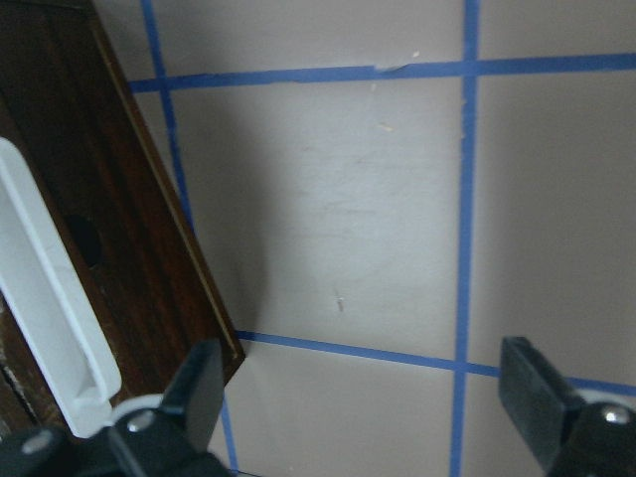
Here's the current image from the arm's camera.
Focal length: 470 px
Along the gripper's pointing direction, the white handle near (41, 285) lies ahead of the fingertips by 0.091 metres.
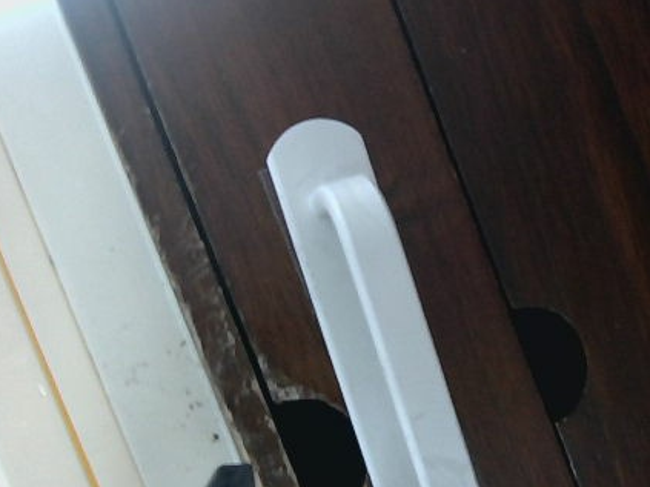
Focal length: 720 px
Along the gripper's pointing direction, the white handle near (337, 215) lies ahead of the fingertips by 0.039 metres.
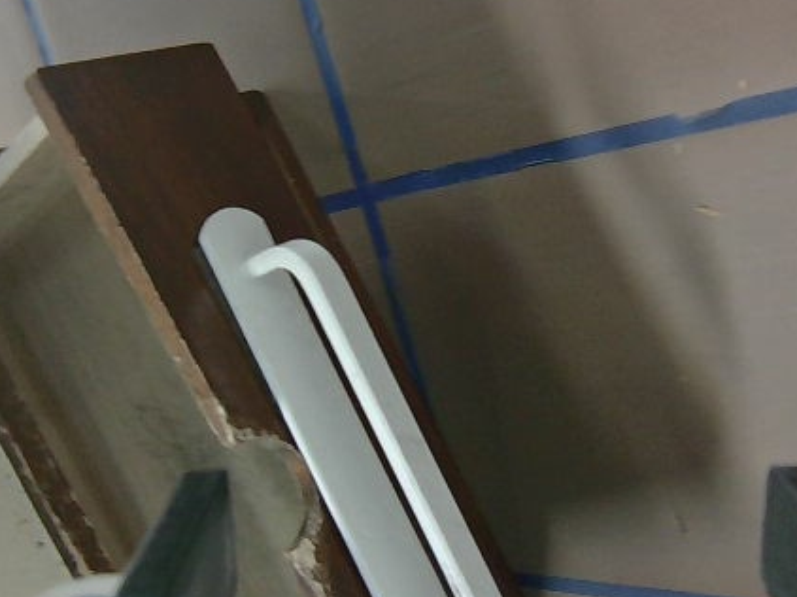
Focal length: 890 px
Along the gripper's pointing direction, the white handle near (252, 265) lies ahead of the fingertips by 0.145 metres.
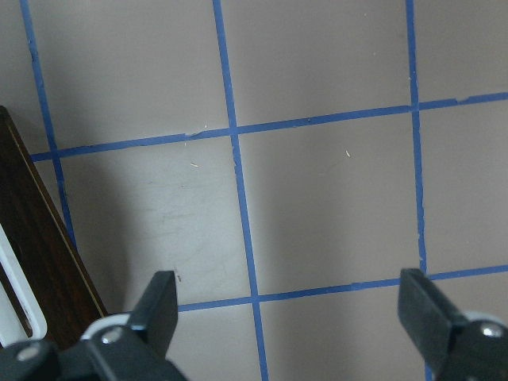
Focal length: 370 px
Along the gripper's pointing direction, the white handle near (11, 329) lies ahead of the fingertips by 0.147 metres.
